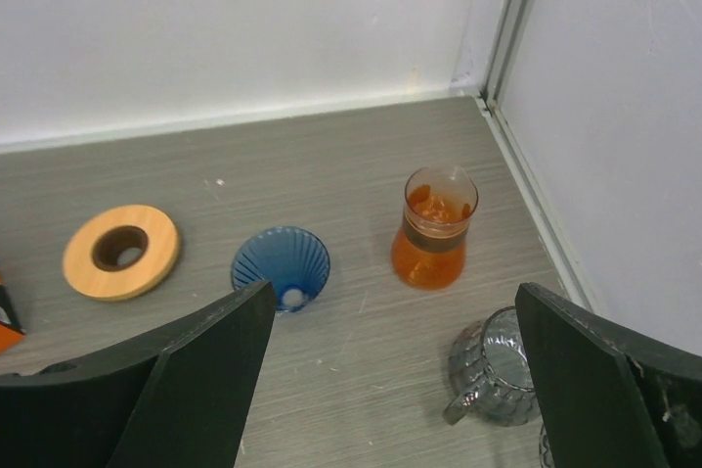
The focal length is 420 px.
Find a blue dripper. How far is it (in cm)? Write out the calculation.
Position in the image: (281, 266)
Edges: (243, 245), (323, 287)
Span in pixels = √((323 − 243)² + (287 − 245)²) = 90 px
True span ≈ 9.4 cm
Distance from the camera = focal length × true span ÷ span in pixels = 420 × 9.4 ÷ 90 = 43.9 cm
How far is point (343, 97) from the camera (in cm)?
65.5
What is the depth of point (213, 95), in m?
0.607
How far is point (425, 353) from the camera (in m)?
0.457
